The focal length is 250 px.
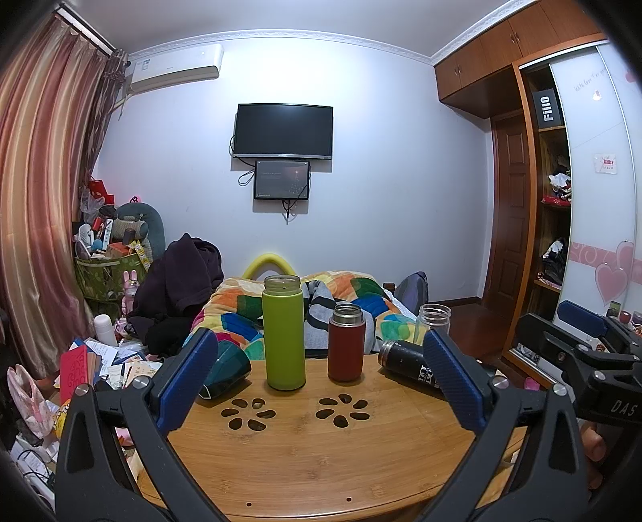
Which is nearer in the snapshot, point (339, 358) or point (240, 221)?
point (339, 358)

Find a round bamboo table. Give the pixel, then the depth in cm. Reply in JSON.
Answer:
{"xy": [313, 453], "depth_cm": 22.6}

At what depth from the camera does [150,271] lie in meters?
0.896

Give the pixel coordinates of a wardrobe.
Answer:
(553, 200)

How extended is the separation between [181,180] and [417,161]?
6.513 feet

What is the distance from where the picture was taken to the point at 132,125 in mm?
1434

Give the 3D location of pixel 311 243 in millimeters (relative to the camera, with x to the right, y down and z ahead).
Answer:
(-80, -127, 1927)

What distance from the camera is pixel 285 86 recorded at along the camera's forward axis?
1621 mm

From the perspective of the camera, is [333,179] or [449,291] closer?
[333,179]

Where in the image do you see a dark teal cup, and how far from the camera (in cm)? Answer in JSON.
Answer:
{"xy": [225, 372], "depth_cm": 32.1}

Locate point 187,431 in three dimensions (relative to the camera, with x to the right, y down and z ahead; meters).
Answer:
(-0.177, 0.226, 0.231)

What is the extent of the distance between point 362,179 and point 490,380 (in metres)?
1.966

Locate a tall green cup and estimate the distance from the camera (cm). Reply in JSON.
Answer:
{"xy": [283, 333], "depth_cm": 34.6}

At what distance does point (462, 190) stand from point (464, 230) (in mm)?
392

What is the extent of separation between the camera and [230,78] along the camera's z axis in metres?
1.526

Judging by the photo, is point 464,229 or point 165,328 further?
point 464,229

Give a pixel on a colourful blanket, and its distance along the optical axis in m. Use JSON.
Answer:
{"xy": [353, 296], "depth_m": 1.044}

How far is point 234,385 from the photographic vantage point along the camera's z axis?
0.354m

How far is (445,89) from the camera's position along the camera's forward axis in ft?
5.603

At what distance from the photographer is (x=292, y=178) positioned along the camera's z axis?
5.690 ft

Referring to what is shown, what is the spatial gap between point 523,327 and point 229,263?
193.3 cm

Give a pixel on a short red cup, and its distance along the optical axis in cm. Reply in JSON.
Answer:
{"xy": [346, 344], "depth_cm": 37.2}

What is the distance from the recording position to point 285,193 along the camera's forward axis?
1.751 meters
